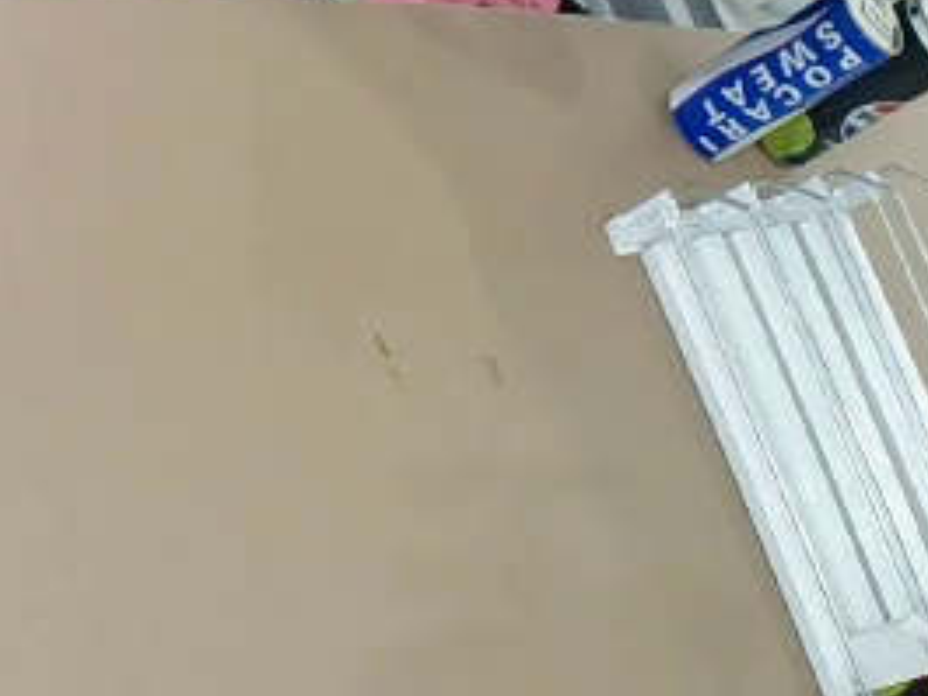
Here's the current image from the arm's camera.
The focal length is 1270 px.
How wide must the gripper open to fit around the can @ (x=772, y=75)?
=> 4.8 cm.
Now find how far the can @ (x=772, y=75) is from the rack @ (x=912, y=491).
=> 25.8 cm.
